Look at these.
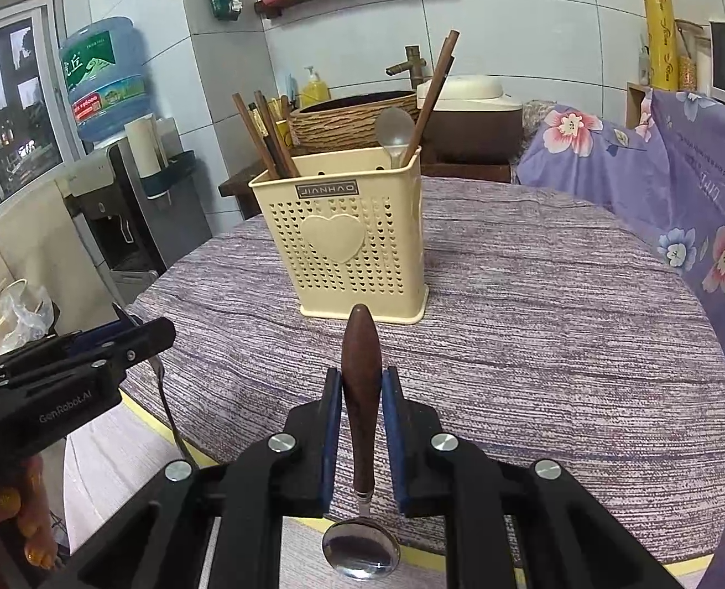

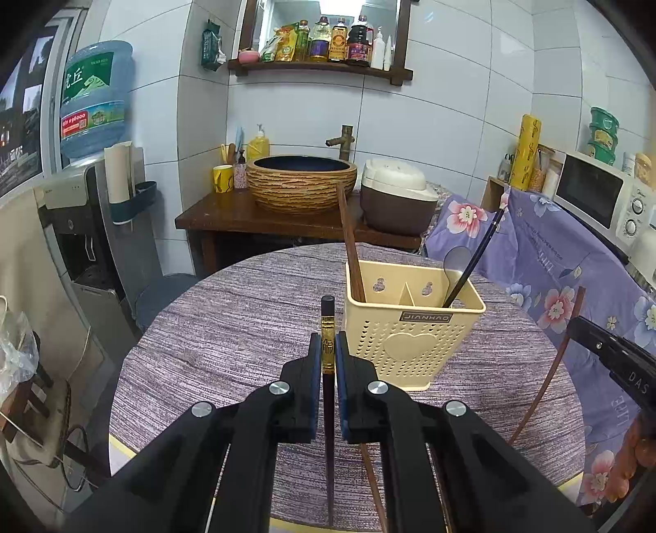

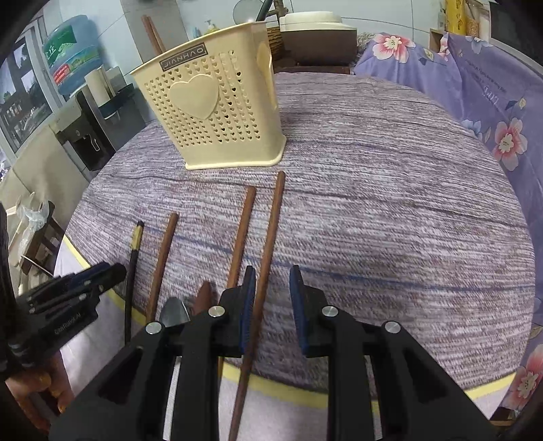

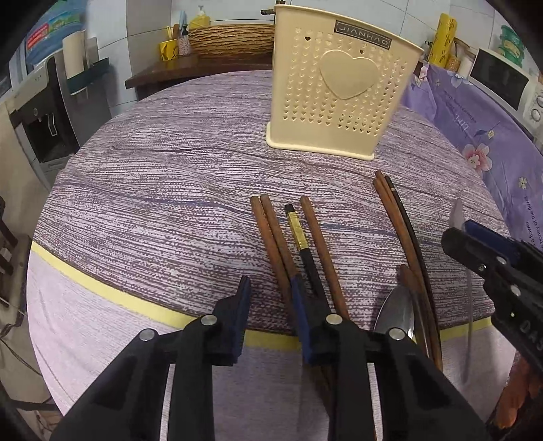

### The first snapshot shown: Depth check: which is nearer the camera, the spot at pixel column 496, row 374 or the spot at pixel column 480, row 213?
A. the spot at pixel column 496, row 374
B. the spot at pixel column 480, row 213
A.

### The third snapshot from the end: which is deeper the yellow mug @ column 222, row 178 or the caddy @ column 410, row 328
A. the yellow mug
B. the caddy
A.

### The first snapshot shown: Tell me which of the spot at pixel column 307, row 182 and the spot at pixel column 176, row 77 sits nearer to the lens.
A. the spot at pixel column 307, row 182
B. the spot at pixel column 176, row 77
A.

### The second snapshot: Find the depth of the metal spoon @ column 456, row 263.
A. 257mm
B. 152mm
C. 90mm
A.

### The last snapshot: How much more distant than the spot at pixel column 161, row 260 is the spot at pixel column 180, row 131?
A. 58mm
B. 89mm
B.

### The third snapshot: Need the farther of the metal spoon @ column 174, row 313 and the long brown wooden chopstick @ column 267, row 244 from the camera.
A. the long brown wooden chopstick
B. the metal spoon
A.

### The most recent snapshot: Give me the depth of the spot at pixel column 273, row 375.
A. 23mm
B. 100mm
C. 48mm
B.

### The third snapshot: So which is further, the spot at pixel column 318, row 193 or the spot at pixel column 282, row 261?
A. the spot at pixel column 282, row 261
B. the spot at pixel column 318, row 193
B.

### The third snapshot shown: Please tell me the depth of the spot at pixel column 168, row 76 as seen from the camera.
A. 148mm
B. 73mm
A.

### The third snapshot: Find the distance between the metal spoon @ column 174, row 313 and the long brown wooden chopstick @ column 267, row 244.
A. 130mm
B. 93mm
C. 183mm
B.

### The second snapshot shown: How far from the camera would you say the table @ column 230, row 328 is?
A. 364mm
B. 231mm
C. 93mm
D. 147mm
A.

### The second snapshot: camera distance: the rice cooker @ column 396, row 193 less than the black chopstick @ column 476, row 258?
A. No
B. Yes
A.

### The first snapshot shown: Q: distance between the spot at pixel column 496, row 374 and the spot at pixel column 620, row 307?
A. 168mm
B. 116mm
A.

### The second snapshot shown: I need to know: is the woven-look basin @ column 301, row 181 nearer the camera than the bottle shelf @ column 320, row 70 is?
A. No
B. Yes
B.

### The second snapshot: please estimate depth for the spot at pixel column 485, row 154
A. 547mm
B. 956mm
B.

